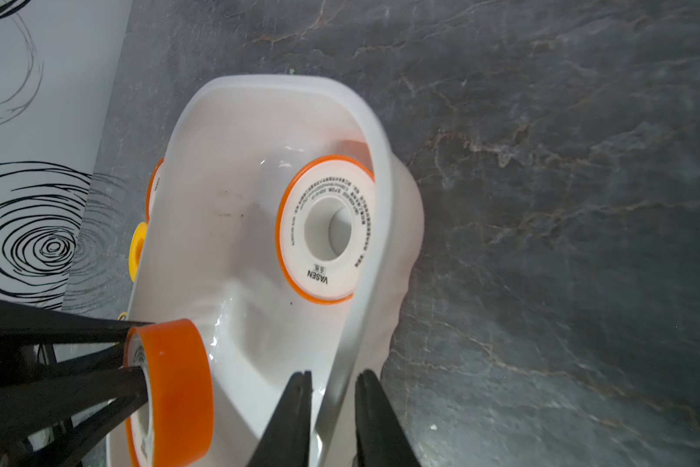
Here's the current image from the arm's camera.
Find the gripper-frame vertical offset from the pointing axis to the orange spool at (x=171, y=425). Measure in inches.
Go 1.8 in down.
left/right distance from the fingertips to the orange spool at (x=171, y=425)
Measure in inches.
Around 2.8 in to the left.
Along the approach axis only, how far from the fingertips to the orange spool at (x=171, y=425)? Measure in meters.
Roughly 0.015 m ahead of the tips.
